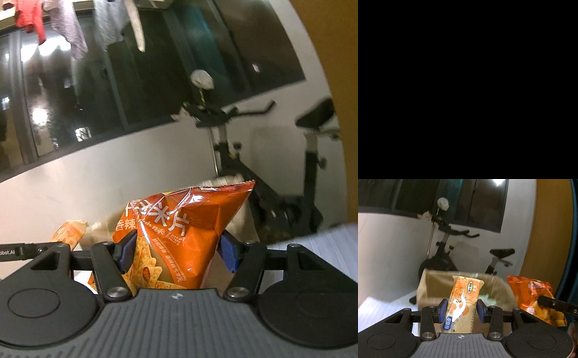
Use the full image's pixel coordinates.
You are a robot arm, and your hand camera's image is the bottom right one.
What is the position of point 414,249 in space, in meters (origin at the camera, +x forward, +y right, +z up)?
(1.276, -0.650, 0.237)

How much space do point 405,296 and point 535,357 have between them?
1555 mm

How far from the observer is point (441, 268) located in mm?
1216

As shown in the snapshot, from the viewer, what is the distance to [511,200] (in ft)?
3.627

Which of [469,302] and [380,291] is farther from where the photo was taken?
[380,291]

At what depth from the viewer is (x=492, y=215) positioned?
128.6 centimetres

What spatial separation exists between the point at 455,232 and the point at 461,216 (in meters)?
0.721

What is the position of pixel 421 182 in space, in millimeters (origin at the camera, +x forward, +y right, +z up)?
(1125, -600, 1177)

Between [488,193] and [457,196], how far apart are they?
1.680 feet

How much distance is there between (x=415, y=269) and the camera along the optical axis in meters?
1.374

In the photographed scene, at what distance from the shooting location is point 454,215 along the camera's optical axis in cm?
155.6

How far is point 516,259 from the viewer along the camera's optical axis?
1193 millimetres

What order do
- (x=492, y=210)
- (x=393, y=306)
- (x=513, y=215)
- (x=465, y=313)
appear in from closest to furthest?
(x=465, y=313), (x=393, y=306), (x=513, y=215), (x=492, y=210)

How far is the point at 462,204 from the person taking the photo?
147.9 centimetres

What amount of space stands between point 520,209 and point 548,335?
1375mm

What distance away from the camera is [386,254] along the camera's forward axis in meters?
0.906

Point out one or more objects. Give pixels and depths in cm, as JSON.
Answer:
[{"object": "cardboard box", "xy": [432, 284], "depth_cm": 38.5}, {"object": "table", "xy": [372, 311], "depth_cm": 34.9}, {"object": "exercise bike", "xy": [448, 250], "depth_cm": 122.1}, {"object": "yellow wall panel", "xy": [552, 231], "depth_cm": 56.2}]

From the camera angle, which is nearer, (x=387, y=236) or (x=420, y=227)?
(x=387, y=236)
